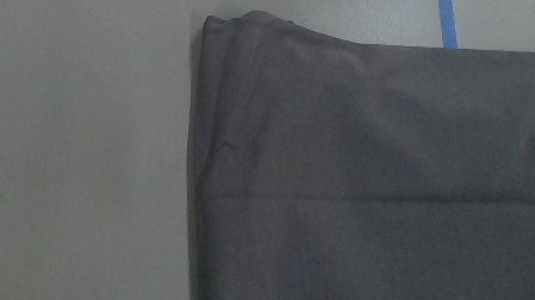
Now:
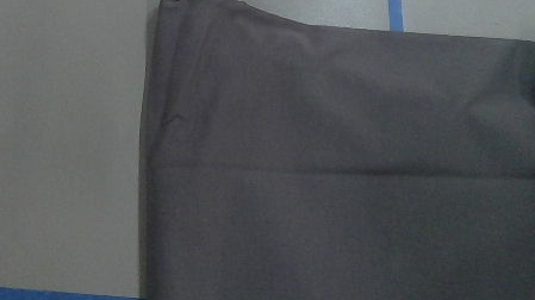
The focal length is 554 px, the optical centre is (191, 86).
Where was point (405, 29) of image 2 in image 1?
[459, 45]
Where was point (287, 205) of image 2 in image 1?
[344, 236]
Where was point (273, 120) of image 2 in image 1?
[326, 146]
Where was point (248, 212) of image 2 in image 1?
[303, 244]
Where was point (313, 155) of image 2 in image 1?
[370, 182]
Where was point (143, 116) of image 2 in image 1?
[191, 143]
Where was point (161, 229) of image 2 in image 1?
[213, 263]
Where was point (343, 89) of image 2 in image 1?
[398, 112]
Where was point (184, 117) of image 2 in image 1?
[233, 144]
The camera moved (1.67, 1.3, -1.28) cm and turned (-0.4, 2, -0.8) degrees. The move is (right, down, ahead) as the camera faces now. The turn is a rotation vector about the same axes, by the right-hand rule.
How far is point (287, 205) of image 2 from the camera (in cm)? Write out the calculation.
Same point in image 1: (344, 236)
Lens distortion: small
With the camera's turn undone = (344, 236) rotated by (0.4, -2, 0.8) degrees = (321, 233)
Parallax in x = 321 − 287 = 34 px
Pixels from centre = 321 − 191 = 130 px
Depth = (focal length × move right − pixels from centre × move ahead) / parallax = (554 × 1.67 − 130 × (-1.28)) / 34 = (925.18 − (-166.4)) / 34 = 1091.58 / 34 = 32.1 cm
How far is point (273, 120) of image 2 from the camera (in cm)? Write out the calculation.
Same point in image 1: (326, 146)
Lens distortion: small
With the camera's turn undone = (326, 146) rotated by (0.4, -2, 0.8) degrees = (305, 143)
Parallax in x = 305 − 273 = 32 px
Pixels from centre = 305 − 191 = 114 px
Depth = (focal length × move right − pixels from centre × move ahead) / parallax = (554 × 1.67 − 114 × (-1.28)) / 32 = (925.18 − (-145.92)) / 32 = 1071.1 / 32 = 33.5 cm
